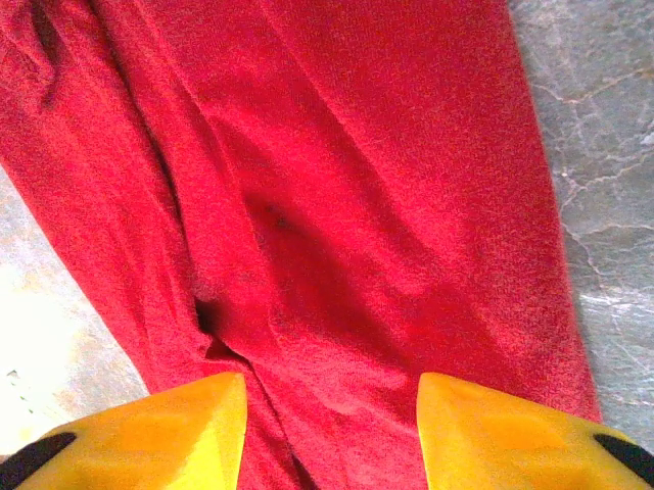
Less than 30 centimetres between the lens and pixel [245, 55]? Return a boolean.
true
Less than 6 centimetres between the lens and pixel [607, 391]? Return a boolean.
false
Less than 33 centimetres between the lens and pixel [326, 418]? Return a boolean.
true
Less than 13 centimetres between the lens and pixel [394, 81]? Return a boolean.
true
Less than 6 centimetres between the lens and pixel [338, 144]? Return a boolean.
false
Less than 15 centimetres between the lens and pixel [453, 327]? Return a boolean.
true
